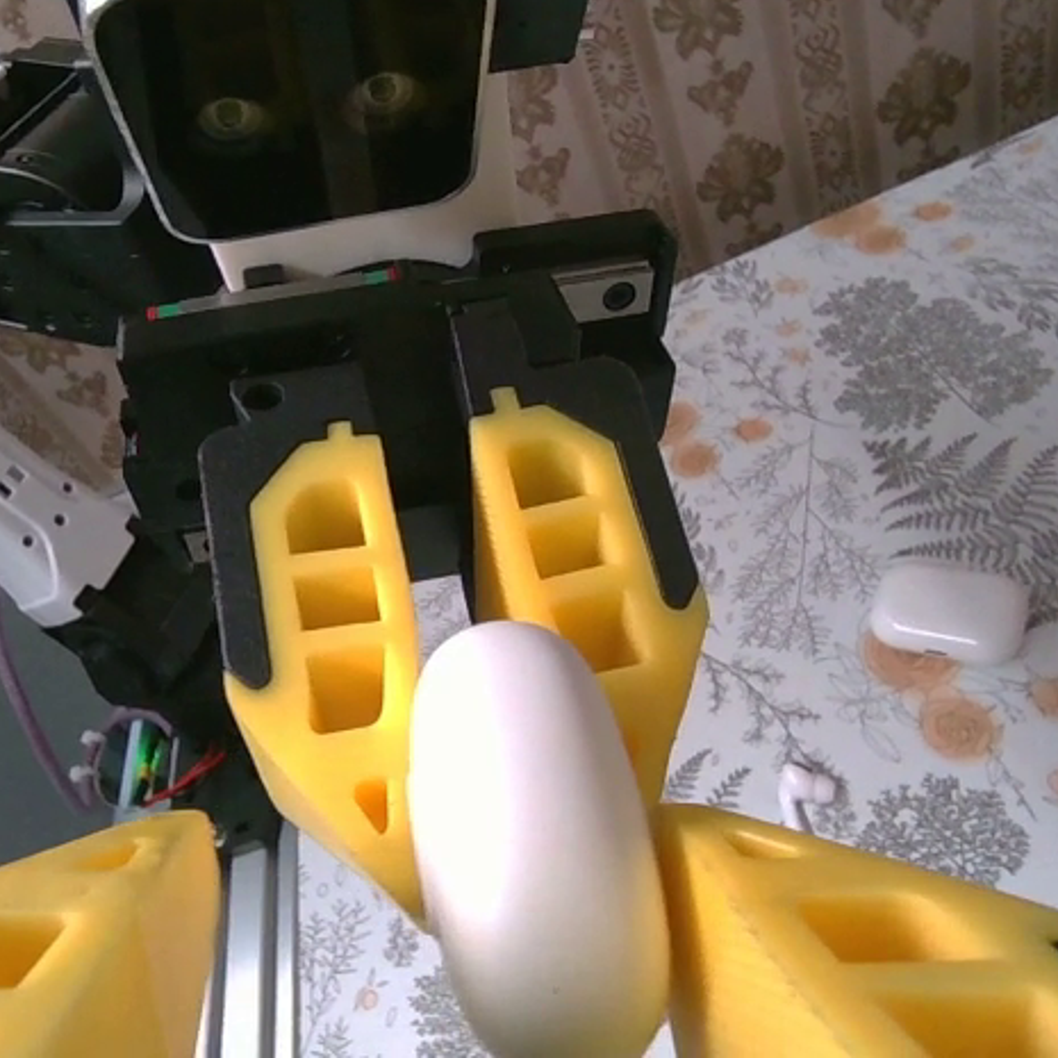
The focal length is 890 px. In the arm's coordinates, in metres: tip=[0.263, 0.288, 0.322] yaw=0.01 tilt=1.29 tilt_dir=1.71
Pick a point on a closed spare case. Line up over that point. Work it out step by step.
Closed spare case: pixel (949, 610)
Where the gripper would land: (432, 849)
Error right in the image ~ 0.133 m
Error up in the image ~ 0.209 m
Image right, in the arm's axes = (cos(yaw), sin(yaw)) = (cos(0.01), sin(0.01)) = (1.000, 0.010)
Image up, in the arm's axes = (-sin(yaw), cos(yaw)) = (-0.010, 1.000)
Move = error right * image right + error up * image up = 0.133 * (1.000, 0.010) + 0.209 * (-0.010, 1.000) = (0.131, 0.210) m
Target = tip + move = (0.263, 0.288) + (0.131, 0.210) = (0.394, 0.498) m
Distance to move = sqrt(0.131**2 + 0.210**2) = 0.248 m
Lined up to begin with (within 0.02 m)? 0.248 >= 0.02, so no
